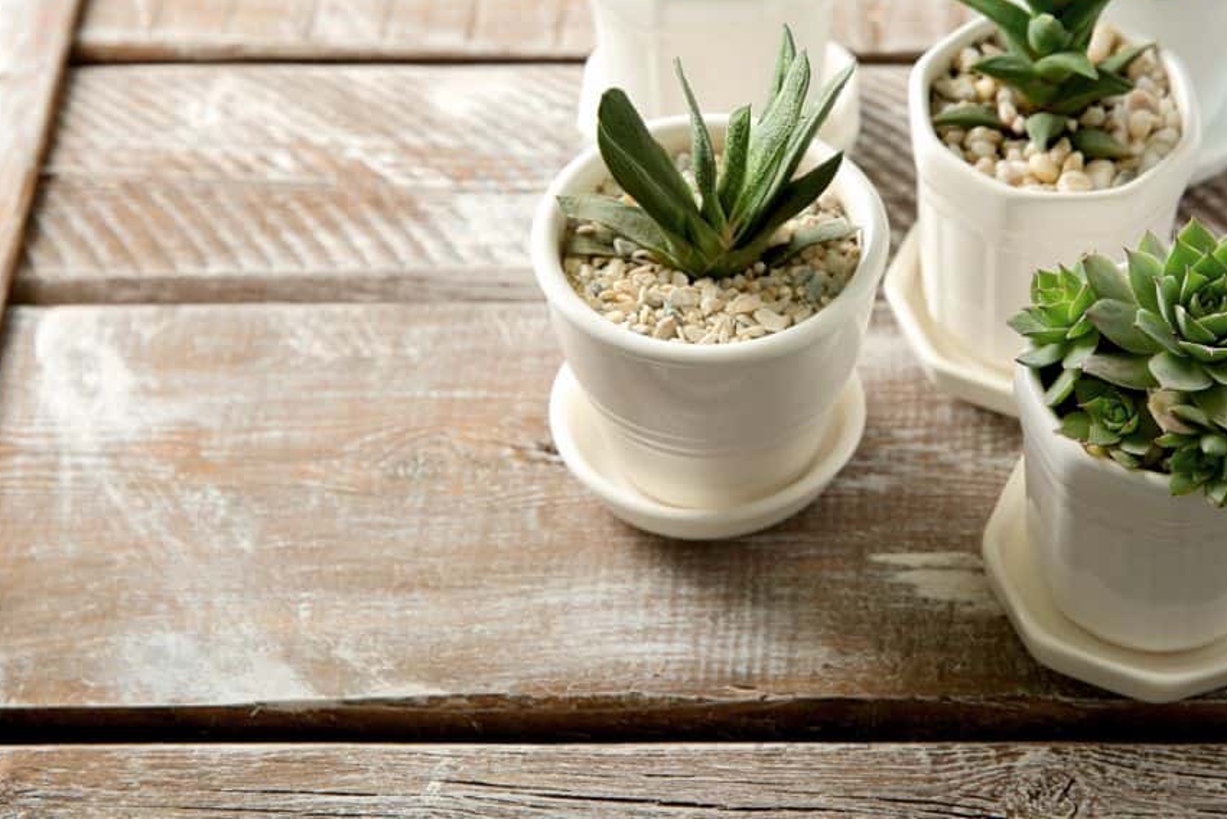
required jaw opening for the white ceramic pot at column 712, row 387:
6.7 cm
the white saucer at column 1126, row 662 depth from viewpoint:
66.0 cm
